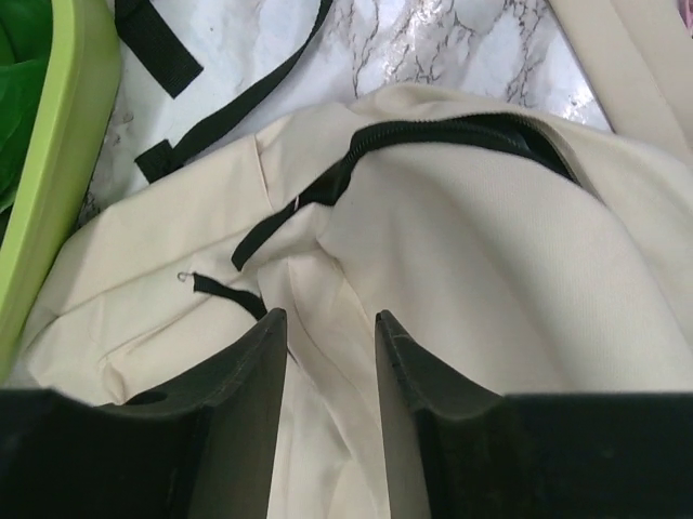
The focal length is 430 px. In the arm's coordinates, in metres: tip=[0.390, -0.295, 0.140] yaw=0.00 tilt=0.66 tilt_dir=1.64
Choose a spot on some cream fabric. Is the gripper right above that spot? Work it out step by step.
Cream fabric: at (543, 283)
Where the gripper would land: (343, 273)
Error right in the picture ≈ 0.066 m
Error up in the picture ≈ 0.017 m, ignoring height (the point only appears below the landing spot because of the viewpoint)
Picture right, in the arm's axes = (cos(yaw), sin(yaw)) = (cos(0.00), sin(0.00)) = (1.000, 0.000)
Picture up, in the arm's axes = (-sin(yaw), cos(yaw)) = (0.000, 1.000)
Move = error right * picture right + error up * picture up = 0.066 * (1.000, 0.000) + 0.017 * (0.000, 1.000) = (0.066, 0.017) m
Goal = tip + move = (0.390, -0.295) + (0.066, 0.017) = (0.456, -0.278) m
Length of the move = sqrt(0.066^2 + 0.017^2) = 0.068 m
Lined up (within 0.02 m)? 0.068 >= 0.02, so no
